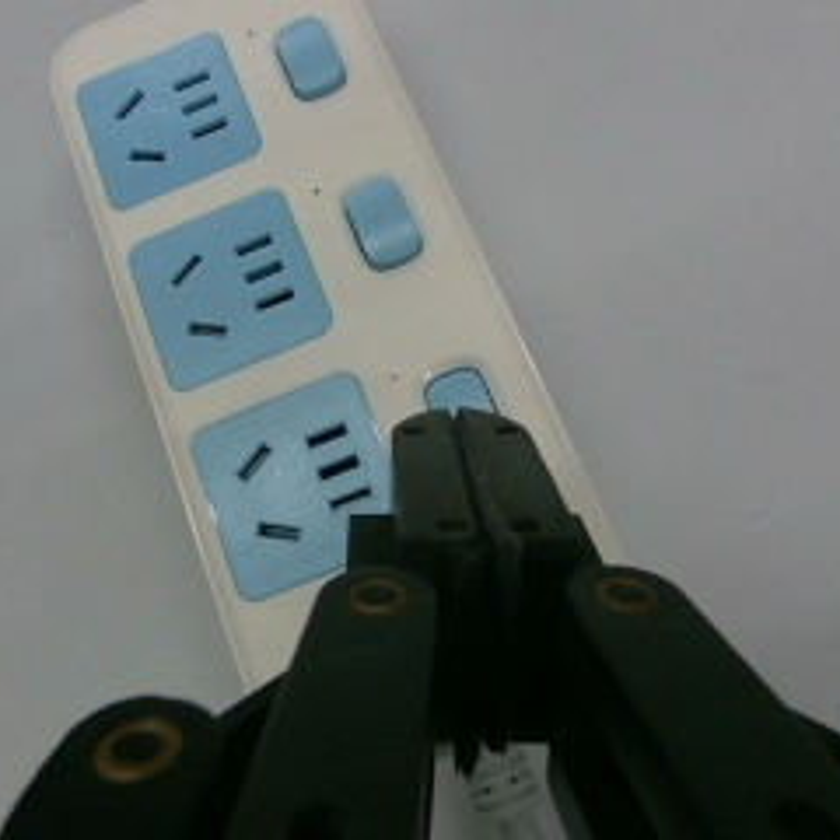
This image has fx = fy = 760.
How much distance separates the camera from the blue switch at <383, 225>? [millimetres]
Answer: 149 millimeters
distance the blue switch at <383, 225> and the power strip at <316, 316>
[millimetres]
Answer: 22 millimeters
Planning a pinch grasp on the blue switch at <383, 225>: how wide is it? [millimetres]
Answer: 12 millimeters
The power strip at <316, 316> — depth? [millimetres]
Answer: 147 millimeters
